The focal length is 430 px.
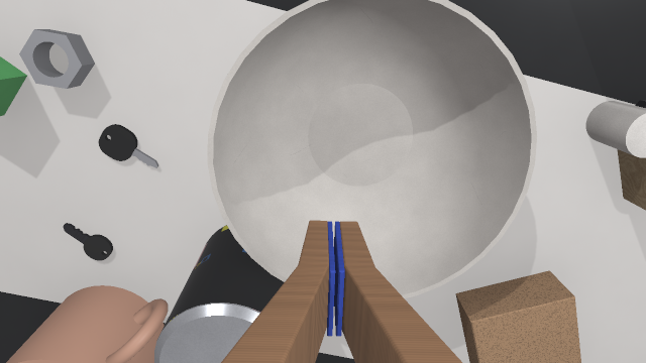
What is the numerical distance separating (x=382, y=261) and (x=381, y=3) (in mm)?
159

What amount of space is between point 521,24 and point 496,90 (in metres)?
0.068

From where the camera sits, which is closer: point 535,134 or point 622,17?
point 535,134

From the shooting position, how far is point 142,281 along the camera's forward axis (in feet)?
1.094

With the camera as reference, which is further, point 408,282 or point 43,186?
point 43,186

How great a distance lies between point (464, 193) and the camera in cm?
27.9

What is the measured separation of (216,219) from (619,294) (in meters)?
0.323

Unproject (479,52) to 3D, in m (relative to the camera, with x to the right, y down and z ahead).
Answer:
(0.085, -0.069, 0.233)

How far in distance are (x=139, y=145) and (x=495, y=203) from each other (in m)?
0.236

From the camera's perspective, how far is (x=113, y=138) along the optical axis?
0.959ft

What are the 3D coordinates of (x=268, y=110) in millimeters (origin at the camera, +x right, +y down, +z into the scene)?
(-34, -45, 271)

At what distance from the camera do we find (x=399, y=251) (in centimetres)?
28.8

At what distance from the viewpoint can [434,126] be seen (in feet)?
0.949

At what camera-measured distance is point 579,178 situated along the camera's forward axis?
0.312m

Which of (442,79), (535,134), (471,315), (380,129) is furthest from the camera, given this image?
(471,315)

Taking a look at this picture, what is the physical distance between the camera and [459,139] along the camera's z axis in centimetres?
28.0

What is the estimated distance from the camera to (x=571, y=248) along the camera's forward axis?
33.1cm
